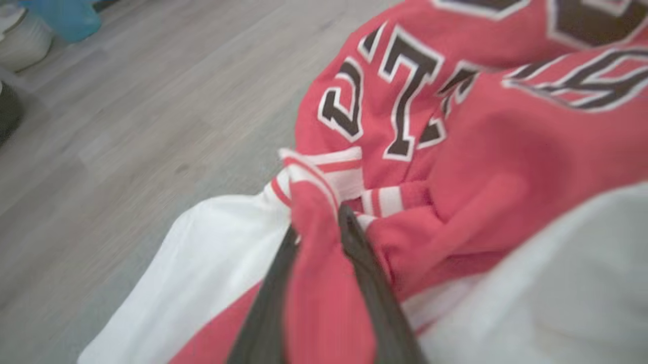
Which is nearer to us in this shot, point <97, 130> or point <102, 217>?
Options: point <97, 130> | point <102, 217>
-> point <102, 217>
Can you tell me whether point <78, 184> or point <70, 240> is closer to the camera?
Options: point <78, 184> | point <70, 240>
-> point <70, 240>
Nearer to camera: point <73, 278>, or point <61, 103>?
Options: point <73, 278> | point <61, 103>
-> point <73, 278>
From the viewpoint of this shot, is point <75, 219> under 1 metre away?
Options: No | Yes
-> Yes
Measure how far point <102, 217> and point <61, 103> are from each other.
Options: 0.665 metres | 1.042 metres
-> 0.665 metres
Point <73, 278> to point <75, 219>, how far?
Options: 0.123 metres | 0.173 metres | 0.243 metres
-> 0.173 metres
